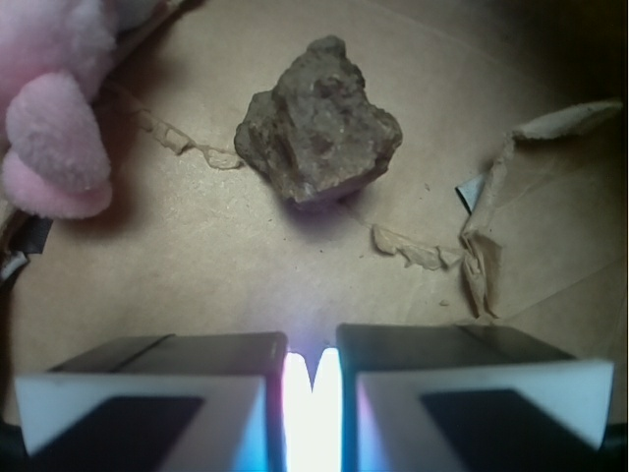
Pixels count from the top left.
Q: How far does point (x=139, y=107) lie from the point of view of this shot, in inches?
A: 3.3 inches
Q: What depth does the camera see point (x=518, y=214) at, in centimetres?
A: 8.6 centimetres
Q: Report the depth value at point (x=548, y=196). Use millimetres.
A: 86 millimetres
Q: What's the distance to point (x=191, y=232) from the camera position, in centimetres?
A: 8.2 centimetres
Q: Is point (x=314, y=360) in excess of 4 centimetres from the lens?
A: Yes
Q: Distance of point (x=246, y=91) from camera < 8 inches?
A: Yes
